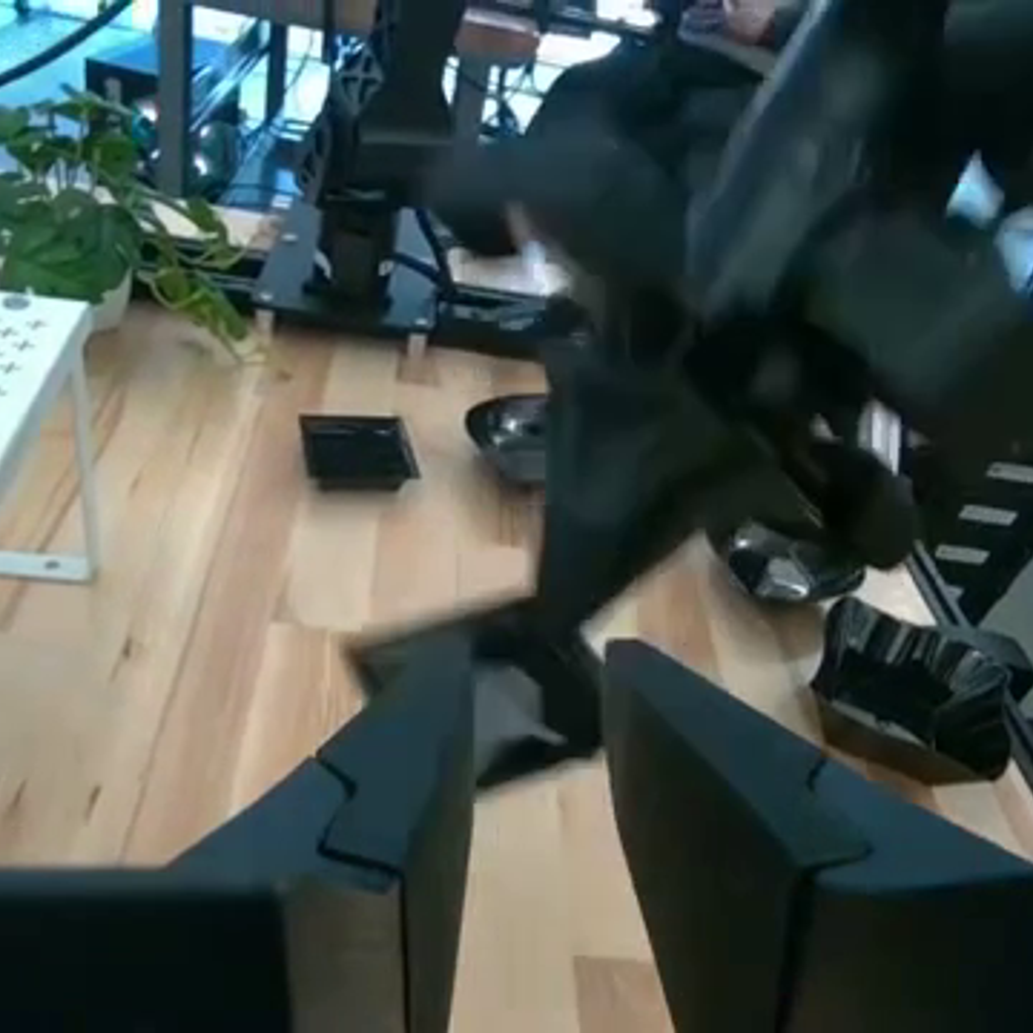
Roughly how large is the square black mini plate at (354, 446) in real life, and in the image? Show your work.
Physical span ≈ 6.1 cm
Edges: (305, 451), (411, 451)
Apparent span = 411 - 305 = 106 px
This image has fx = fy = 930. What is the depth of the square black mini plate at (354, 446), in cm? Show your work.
Depth = focal length × physical span / apparent span = 930 × 6.1 / 106 = 53.5 cm
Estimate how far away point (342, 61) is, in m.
0.571
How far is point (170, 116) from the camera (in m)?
1.861
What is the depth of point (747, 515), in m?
0.268
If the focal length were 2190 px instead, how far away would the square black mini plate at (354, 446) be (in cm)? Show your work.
Depth = focal length × physical span / apparent span = 2190 × 6.1 / 106 = 126.0 cm
